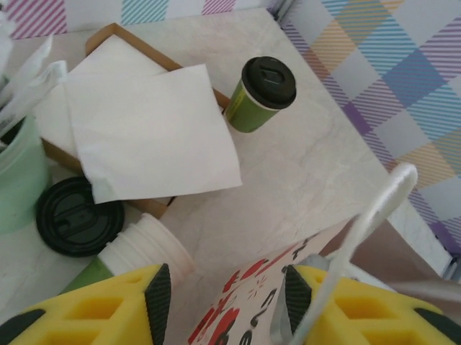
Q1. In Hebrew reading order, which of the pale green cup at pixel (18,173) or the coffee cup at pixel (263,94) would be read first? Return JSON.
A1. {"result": "the coffee cup"}

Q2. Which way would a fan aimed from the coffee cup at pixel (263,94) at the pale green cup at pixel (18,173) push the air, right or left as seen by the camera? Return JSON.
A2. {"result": "left"}

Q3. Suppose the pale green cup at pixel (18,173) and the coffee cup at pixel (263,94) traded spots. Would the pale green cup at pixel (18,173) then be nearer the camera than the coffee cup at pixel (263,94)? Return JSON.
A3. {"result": "no"}

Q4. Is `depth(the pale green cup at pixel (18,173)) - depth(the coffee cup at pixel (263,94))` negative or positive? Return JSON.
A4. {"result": "negative"}

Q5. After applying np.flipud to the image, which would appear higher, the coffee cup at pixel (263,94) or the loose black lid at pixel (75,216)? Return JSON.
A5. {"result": "the loose black lid"}

